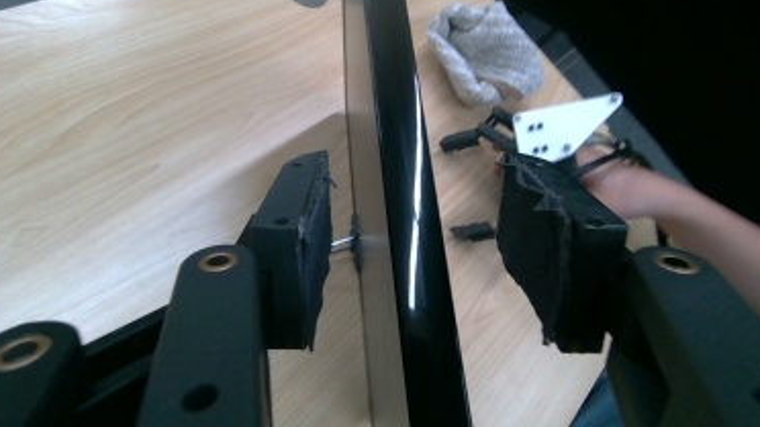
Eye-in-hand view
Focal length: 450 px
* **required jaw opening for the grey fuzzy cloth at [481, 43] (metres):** 0.09
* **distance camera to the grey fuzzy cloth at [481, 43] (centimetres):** 48
